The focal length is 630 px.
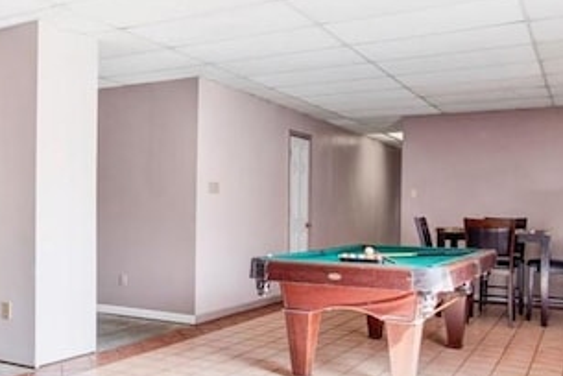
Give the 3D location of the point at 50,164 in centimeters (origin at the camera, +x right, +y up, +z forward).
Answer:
(-168, 17, 436)

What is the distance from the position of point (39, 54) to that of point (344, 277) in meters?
2.61

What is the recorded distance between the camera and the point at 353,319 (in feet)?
22.4

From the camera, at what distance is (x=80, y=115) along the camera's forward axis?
4.67 meters

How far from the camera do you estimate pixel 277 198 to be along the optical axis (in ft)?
26.2

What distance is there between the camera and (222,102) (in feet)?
22.1

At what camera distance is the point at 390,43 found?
201 inches

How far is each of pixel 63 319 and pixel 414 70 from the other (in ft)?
12.8

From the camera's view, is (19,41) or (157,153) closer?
(19,41)

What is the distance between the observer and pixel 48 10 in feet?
13.2

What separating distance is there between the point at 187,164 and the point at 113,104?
47.7 inches

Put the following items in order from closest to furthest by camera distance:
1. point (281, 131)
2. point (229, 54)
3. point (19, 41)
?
point (19, 41), point (229, 54), point (281, 131)

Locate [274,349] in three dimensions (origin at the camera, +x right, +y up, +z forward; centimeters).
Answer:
(-8, -135, 533)

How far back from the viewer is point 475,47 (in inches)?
209

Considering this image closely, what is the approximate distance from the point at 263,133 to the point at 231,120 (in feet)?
2.58

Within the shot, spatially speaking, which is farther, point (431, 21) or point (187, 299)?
point (187, 299)

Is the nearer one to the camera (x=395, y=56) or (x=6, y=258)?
(x=6, y=258)

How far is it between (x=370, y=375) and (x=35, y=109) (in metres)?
3.04

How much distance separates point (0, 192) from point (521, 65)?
4640mm

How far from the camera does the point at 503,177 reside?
8760 mm

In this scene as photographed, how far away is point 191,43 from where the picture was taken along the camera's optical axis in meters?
4.97

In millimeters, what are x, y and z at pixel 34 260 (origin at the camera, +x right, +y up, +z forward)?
(-1754, -518, 4241)

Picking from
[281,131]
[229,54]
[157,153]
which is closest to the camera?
[229,54]
